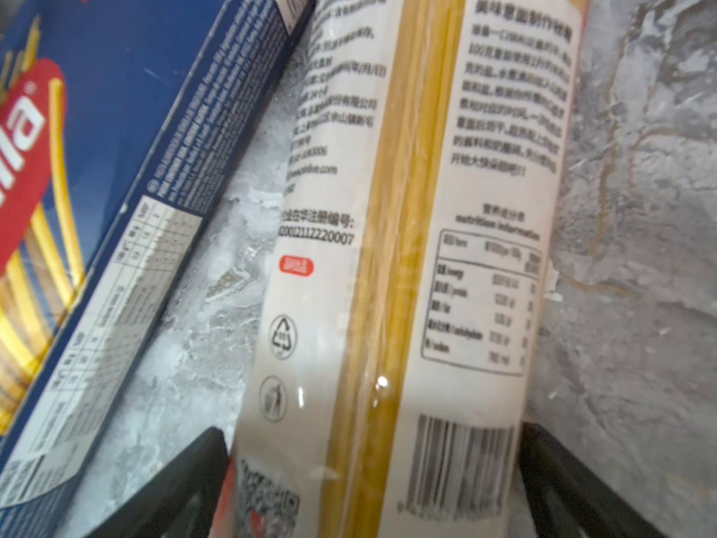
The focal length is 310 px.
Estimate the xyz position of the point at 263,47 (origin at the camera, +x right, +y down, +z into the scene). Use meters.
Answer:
(-0.031, -0.067, 0.101)

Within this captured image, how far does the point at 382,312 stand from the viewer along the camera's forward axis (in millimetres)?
75

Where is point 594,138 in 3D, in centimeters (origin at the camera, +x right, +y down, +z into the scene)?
(7.8, -4.0, 9.8)

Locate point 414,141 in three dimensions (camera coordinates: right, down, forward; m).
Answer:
(0.014, -0.030, 0.077)

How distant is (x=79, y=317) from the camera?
0.092 m

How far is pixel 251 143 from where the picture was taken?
12.0cm

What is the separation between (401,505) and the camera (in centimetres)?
7.0

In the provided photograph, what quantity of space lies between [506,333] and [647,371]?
2.20 inches

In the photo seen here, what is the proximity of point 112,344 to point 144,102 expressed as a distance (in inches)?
2.77

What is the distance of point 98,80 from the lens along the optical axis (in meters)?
0.086

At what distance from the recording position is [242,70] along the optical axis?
0.098 m

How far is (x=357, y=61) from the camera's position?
81 millimetres

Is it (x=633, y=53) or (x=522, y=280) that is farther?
(x=633, y=53)

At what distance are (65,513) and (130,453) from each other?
0.035m

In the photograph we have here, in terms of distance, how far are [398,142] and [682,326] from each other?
10.0 cm

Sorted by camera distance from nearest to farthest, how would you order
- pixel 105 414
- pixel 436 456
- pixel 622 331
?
pixel 436 456 < pixel 622 331 < pixel 105 414

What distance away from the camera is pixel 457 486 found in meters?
0.071

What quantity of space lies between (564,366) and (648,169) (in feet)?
0.212

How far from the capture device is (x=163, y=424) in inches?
4.69

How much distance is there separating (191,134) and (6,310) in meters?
0.065

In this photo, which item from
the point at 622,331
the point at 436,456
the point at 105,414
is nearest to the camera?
the point at 436,456

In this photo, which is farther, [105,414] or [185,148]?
[105,414]
